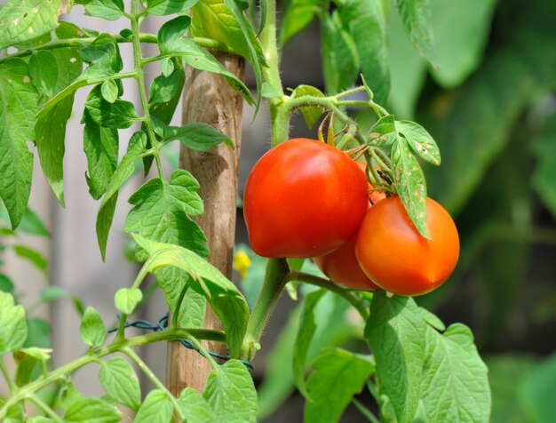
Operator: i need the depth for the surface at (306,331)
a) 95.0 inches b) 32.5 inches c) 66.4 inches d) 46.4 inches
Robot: b
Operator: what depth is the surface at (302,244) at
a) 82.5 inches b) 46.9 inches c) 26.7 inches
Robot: c
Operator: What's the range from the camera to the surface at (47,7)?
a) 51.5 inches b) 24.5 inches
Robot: b
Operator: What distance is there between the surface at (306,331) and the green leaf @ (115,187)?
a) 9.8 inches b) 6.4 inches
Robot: a
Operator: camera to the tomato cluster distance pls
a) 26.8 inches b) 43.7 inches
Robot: a
